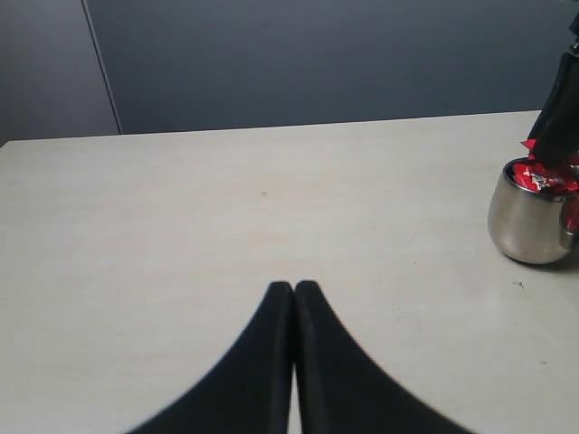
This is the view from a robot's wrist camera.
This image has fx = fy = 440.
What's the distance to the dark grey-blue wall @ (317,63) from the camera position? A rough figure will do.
~721 millimetres
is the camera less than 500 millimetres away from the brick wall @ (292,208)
I can't answer that: there isn't a brick wall in the photo.
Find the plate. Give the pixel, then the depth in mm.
This image doesn't seem to have a plate in it.
